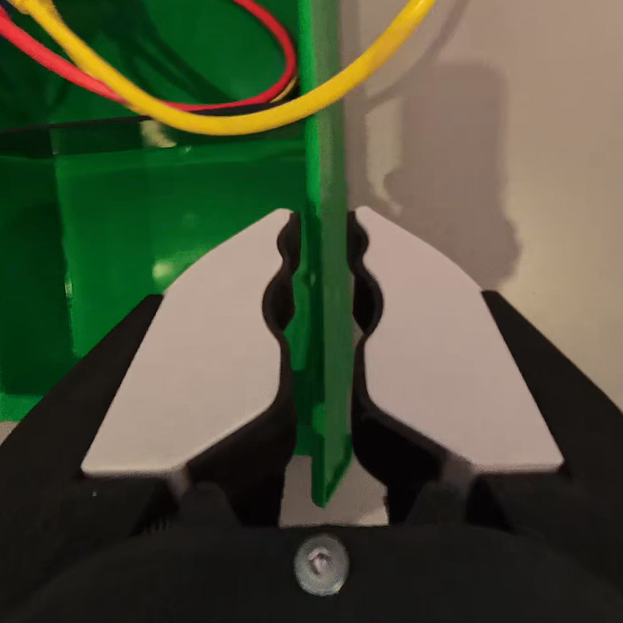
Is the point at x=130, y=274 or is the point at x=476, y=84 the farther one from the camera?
the point at x=130, y=274

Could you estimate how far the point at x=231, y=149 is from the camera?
25 centimetres

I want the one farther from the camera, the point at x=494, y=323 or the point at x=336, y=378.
the point at x=336, y=378

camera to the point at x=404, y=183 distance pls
23 centimetres

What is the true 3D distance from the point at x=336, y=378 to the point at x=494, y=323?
9 centimetres

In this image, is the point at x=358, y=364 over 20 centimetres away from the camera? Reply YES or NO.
NO

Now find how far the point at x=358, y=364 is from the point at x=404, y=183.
17 centimetres

